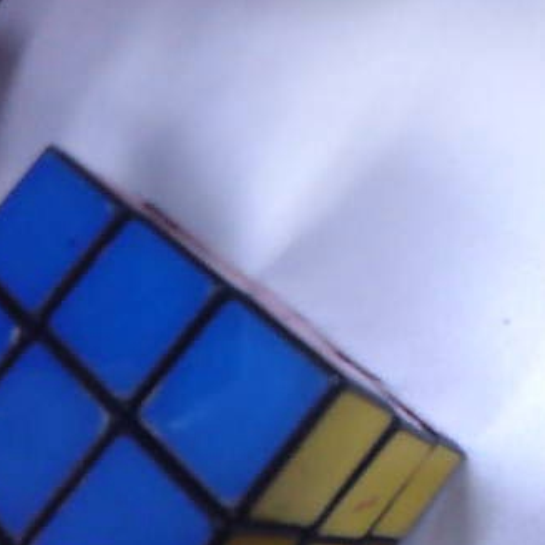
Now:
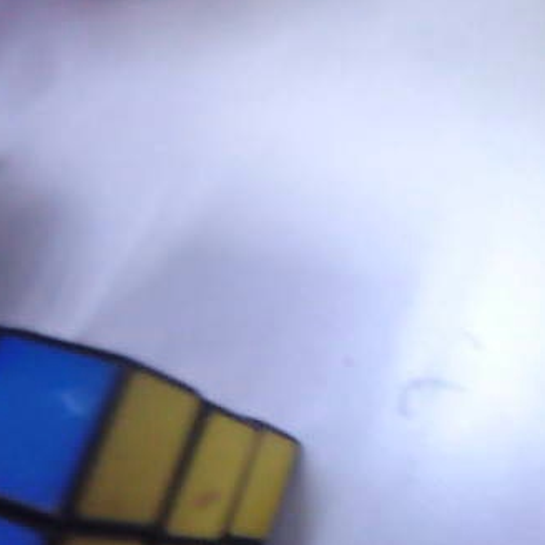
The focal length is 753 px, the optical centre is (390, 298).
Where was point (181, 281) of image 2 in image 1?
[330, 235]
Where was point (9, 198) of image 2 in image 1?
[159, 149]
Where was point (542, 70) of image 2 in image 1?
out of view
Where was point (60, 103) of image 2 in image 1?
[209, 55]
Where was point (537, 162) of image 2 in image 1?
out of view
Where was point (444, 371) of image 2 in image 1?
out of view
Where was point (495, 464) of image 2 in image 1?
out of view
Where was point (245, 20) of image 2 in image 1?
out of view
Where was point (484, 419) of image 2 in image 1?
out of view
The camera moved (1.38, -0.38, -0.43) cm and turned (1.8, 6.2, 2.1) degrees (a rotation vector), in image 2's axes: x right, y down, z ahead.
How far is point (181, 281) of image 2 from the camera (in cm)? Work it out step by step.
In image 1: (330, 235)
Lens distortion: small
With the camera's turn undone = (330, 235) rotated by (-1.8, -6.2, -2.1) degrees = (245, 262)
Shift in x = 245 − 181 = 64 px
Pixels from centre = 245 − 390 = -145 px
Depth = (focal length × move right − pixels from centre × move ahead) / shift = (753 × 1.38 − (-145) × (-0.43)) / 64 = (1039.14 − 62.35) / 64 = 976.79 / 64 = 15.3 cm
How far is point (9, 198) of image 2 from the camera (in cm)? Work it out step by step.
In image 1: (159, 149)
Lens distortion: small
With the camera's turn undone = (159, 149) rotated by (-1.8, -6.2, -2.1) degrees = (63, 178)
Shift in x = 63 − 9 = 54 px
Pixels from centre = 63 − 390 = -327 px
Depth = (focal length × move right − pixels from centre × move ahead) / shift = (753 × 1.38 − (-327) × (-0.43)) / 54 = (1039.14 − 140.61) / 54 = 898.53 / 54 = 16.6 cm
